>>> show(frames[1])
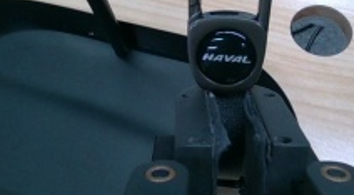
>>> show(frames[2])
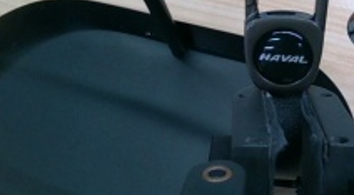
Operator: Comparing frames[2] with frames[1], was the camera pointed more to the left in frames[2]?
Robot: yes
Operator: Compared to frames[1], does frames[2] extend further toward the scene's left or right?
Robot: left
